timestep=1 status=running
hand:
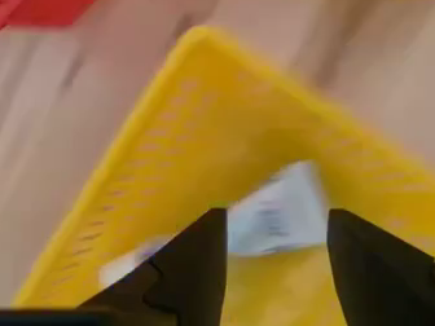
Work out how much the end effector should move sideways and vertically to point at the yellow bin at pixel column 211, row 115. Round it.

left: 2cm and up: 1cm

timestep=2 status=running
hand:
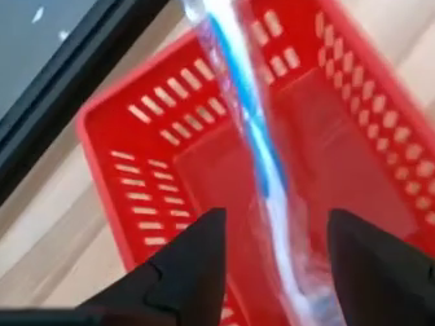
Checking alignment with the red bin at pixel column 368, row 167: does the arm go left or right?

right

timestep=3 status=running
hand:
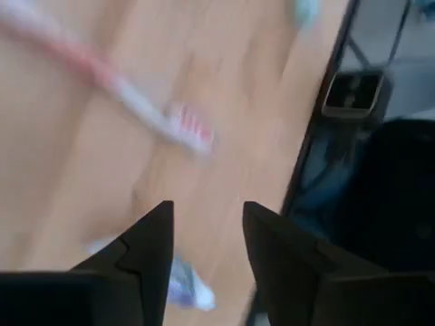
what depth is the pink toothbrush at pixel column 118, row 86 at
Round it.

17cm

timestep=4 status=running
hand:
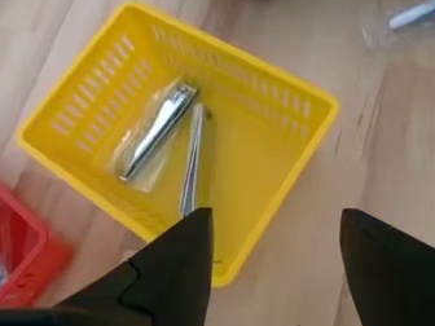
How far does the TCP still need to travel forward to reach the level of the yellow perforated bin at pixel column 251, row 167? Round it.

15cm

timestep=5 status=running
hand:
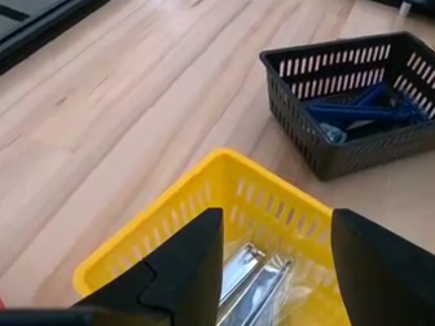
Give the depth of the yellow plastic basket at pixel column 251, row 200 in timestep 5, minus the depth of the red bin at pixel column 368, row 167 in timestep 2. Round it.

6cm

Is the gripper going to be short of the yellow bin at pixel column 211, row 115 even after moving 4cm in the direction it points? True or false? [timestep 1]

true

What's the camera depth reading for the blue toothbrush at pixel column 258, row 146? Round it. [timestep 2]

15cm

